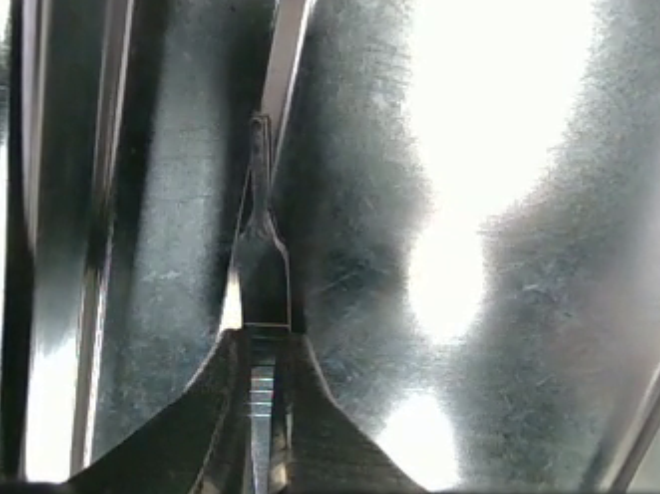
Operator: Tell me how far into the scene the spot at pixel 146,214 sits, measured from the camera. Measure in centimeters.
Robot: The depth of the spot at pixel 146,214 is 14.1cm.
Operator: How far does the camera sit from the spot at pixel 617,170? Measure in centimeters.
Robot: Looking through the camera, the spot at pixel 617,170 is about 14.2cm away.
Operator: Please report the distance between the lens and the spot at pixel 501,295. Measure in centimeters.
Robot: The spot at pixel 501,295 is at a depth of 15.2cm.
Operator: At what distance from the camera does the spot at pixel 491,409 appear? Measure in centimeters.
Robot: Seen from the camera, the spot at pixel 491,409 lies at a depth of 16.4cm.
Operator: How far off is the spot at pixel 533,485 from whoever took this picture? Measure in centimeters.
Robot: The z-distance from the camera to the spot at pixel 533,485 is 17.4cm.
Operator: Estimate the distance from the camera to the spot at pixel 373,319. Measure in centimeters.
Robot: Relative to the camera, the spot at pixel 373,319 sits at a depth of 15.3cm.
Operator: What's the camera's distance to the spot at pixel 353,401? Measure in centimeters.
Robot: The spot at pixel 353,401 lies at roughly 16.2cm from the camera.
